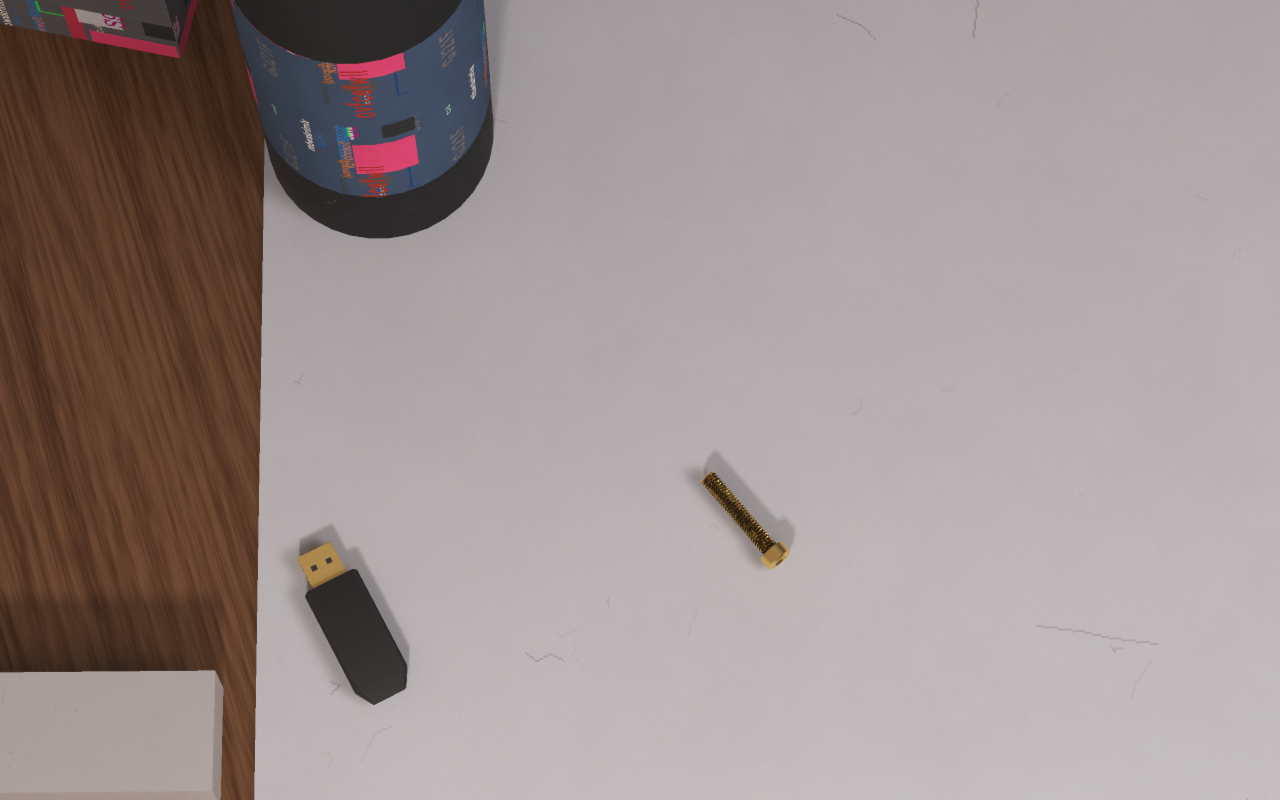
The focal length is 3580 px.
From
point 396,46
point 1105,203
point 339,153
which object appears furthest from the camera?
point 1105,203

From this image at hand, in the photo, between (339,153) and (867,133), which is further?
(867,133)

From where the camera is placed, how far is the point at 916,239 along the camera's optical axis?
1.19 m

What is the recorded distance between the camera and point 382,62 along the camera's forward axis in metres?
1.05

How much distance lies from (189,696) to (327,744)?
0.161 ft

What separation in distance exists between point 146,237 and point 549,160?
13.6 centimetres

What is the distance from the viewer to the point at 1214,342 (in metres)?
1.18

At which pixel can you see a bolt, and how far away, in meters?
[746, 522], 1.153 meters

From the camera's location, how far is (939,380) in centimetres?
117.5

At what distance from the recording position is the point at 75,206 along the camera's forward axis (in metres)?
1.19

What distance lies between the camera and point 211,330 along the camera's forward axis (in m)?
1.18

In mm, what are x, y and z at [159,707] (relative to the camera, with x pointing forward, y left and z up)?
(1116, 150, -96)

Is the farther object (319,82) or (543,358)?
(543,358)

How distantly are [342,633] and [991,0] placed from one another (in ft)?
1.01

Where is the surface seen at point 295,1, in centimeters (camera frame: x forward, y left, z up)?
(100.9, 9.7, 11.2)

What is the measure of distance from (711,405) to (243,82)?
0.19 metres

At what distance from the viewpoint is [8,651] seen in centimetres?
114.6

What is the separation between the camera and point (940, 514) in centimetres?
116.1
